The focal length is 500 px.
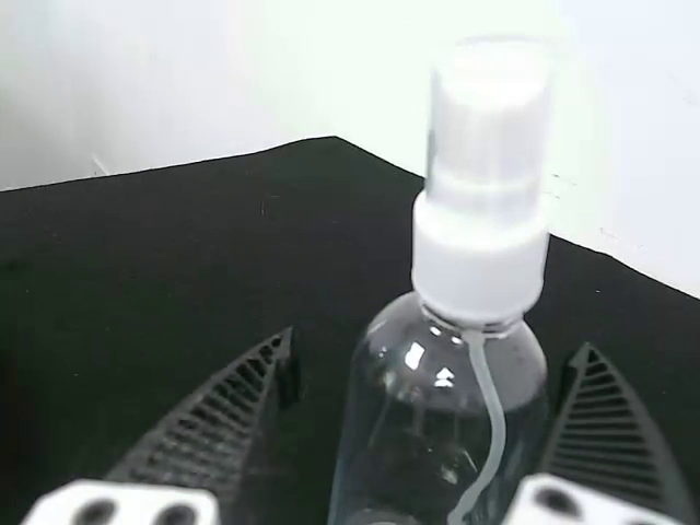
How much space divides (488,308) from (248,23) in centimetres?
66.9

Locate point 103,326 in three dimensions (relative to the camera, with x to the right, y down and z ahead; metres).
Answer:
(-0.115, 0.033, 0.240)

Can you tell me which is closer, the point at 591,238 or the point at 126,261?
the point at 126,261

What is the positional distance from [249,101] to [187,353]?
0.567 meters

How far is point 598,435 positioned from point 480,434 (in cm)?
2.6

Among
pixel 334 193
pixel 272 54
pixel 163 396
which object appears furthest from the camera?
pixel 272 54

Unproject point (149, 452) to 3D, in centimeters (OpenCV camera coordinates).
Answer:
(-3.4, 3.3, 8.6)

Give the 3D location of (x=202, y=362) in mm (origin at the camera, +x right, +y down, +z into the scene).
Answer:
(-64, 47, 226)

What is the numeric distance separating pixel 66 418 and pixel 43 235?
6.01 inches

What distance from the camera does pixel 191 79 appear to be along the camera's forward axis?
2.732ft

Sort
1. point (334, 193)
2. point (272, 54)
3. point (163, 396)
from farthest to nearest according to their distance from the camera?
point (272, 54)
point (334, 193)
point (163, 396)

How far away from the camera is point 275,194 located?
386 mm

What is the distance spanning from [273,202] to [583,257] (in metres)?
0.228

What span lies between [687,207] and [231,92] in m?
0.616

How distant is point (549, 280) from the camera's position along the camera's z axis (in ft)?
1.070

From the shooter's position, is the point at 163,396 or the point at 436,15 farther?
the point at 436,15

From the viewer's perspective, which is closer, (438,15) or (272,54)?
(438,15)

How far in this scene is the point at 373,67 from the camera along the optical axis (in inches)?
20.37

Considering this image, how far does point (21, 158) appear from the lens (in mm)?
1525

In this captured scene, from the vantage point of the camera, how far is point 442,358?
10.3cm

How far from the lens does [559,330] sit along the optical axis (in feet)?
0.923

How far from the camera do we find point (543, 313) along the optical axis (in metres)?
0.294

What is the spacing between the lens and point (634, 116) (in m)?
0.353
